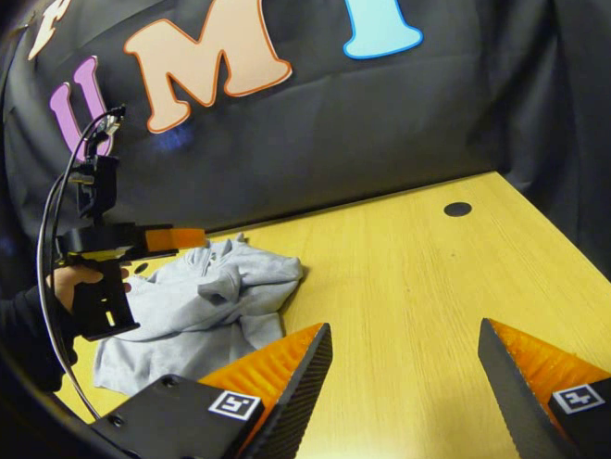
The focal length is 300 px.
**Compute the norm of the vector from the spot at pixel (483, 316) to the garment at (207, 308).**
About 419 mm.

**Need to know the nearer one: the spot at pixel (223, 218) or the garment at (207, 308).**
The garment at (207, 308).

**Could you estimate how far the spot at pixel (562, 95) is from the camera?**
About 428 mm.

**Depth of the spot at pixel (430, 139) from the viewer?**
About 568 mm.

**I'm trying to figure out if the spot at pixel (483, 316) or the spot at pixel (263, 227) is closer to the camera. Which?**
The spot at pixel (483, 316).

